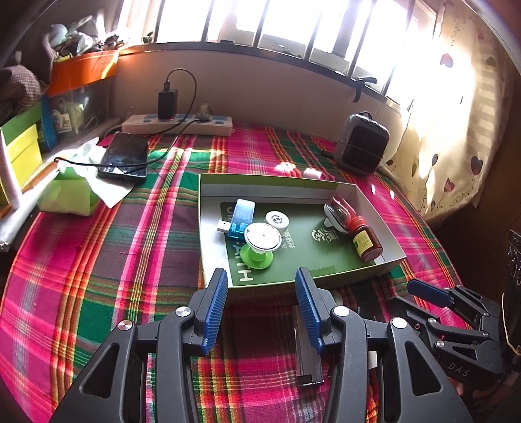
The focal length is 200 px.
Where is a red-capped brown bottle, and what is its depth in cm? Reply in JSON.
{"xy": [366, 241], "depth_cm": 21.9}
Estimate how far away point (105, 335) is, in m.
0.108
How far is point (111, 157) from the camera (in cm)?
22.7
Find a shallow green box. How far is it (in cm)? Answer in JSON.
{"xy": [295, 184], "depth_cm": 27.2}
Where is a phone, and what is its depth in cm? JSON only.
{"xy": [125, 156], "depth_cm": 24.8}
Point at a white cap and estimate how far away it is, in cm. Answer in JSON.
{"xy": [277, 220], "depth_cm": 22.1}
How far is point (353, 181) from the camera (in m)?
0.395
